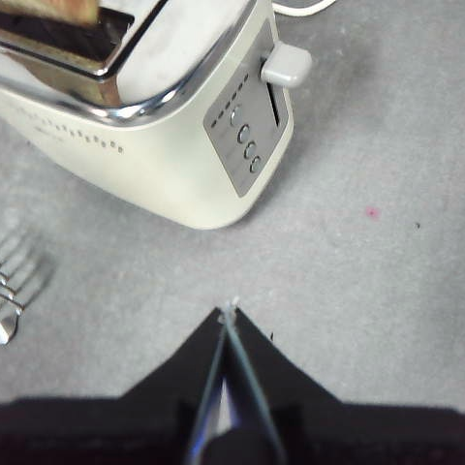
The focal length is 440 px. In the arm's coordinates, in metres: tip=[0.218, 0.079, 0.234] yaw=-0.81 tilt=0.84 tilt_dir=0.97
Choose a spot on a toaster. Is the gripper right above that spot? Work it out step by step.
Toaster: pixel (161, 102)
Going straight down, the gripper lands at: (299, 390)
Offset right in the picture ≈ -0.052 m
Offset up in the picture ≈ 0.132 m
Picture right, in the arm's axes = (cos(yaw), sin(yaw)) = (cos(-0.81), sin(-0.81)) = (0.689, -0.724)
Picture up, in the arm's axes = (-sin(yaw), cos(yaw)) = (0.724, 0.689)
Move = offset right · picture right + offset up · picture up = -0.052 · (0.689, -0.724) + 0.132 · (0.724, 0.689) = (0.060, 0.129) m
New position = tip + move = (0.218, 0.079) + (0.060, 0.129) = (0.278, 0.208) m
Length of the move = √(0.060² + 0.129²) = 0.142 m
Lined up (within 0.02 m)? 0.142 ≥ 0.02, so no
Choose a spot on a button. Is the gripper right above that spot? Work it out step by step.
Button: pixel (244, 133)
Going straight down, the gripper lands at: (299, 390)
Offset right in the picture ≈ -0.020 m
Offset up in the picture ≈ 0.161 m
Picture right, in the arm's axes = (cos(yaw), sin(yaw)) = (cos(-0.81), sin(-0.81)) = (0.689, -0.724)
Picture up, in the arm's axes = (-sin(yaw), cos(yaw)) = (0.724, 0.689)
Move = offset right · picture right + offset up · picture up = -0.020 · (0.689, -0.724) + 0.161 · (0.724, 0.689) = (0.103, 0.125) m
New position = tip + move = (0.218, 0.079) + (0.103, 0.125) = (0.321, 0.204) m
Length of the move = √(0.103² + 0.125²) = 0.162 m
Lined up (within 0.02 m)? 0.162 ≥ 0.02, so no
